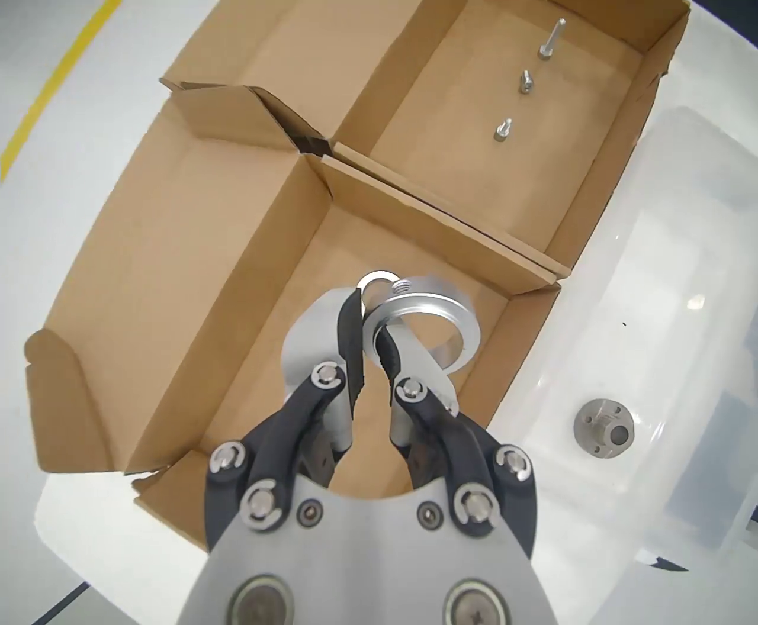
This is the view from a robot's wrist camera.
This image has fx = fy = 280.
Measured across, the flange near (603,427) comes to 5.0cm.
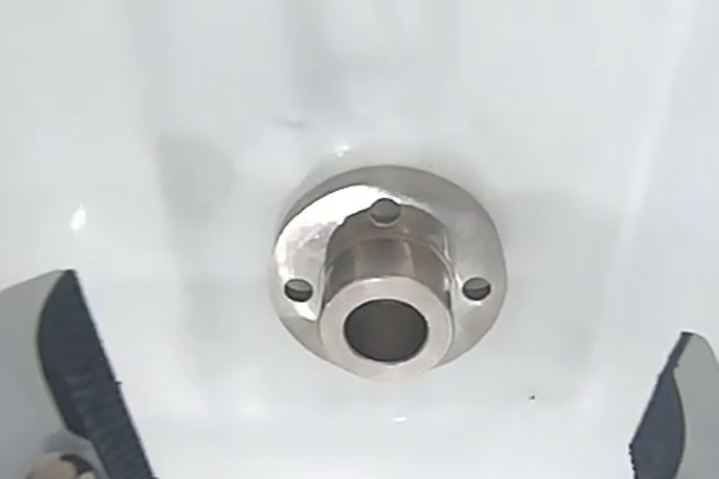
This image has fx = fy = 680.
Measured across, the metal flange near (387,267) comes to 5.5cm.
